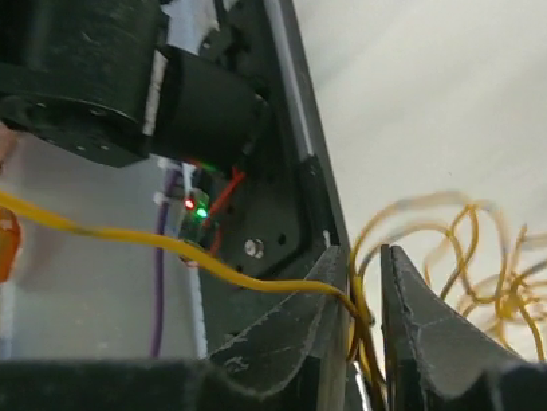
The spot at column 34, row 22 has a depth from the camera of 275 mm.
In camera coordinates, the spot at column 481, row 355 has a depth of 75 mm.
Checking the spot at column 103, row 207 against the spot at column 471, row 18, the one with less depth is the spot at column 471, row 18.
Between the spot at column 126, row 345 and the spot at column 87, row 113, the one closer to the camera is the spot at column 87, row 113.
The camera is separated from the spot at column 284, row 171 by 324 mm.
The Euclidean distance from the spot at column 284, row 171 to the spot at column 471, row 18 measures 128 mm.
